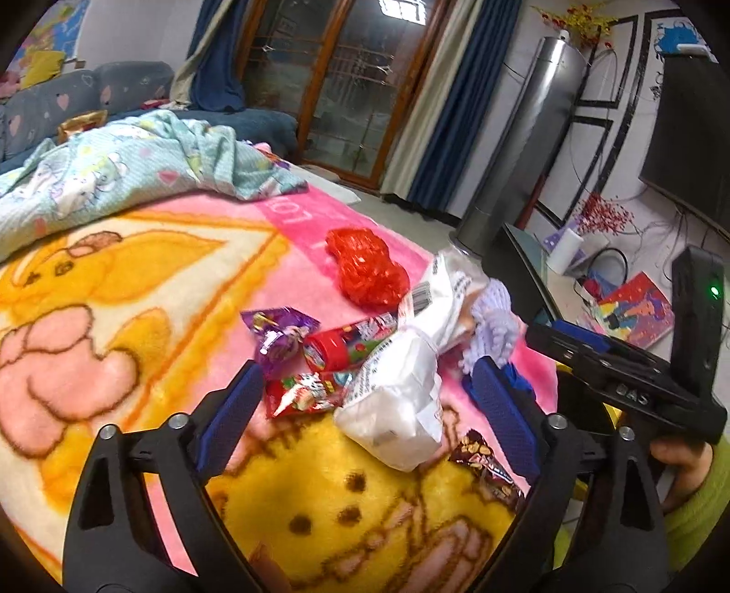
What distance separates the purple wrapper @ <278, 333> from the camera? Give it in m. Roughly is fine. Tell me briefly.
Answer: 0.17 meters.
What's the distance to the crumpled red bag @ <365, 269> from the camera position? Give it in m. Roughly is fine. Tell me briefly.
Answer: That's 0.25 meters.
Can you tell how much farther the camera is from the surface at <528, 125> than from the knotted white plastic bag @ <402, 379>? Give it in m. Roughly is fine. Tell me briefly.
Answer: 1.21 meters more distance.
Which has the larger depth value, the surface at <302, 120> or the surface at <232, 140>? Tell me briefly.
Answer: The surface at <302, 120> is more distant.
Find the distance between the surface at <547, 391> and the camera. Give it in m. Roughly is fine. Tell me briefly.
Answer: 0.25 meters from the camera.
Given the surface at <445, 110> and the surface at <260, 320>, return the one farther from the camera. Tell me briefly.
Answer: It would be the surface at <445, 110>.
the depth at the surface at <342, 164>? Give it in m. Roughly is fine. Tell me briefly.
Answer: It's roughly 2.35 meters from the lens.
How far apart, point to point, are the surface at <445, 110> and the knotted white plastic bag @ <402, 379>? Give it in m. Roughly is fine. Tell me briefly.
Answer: Estimated: 2.04 meters.
